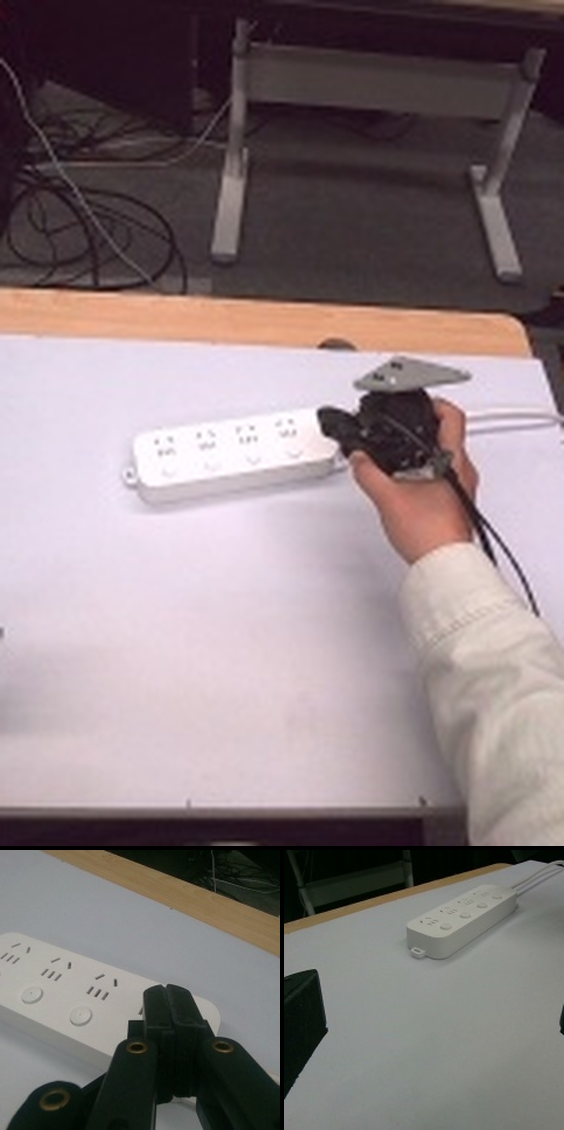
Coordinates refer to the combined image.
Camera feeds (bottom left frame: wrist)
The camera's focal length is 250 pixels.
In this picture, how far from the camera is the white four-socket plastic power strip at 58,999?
0.18m
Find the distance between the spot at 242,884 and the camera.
1.57m
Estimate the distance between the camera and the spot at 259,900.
1.46m
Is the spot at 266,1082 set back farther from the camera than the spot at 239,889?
Nope
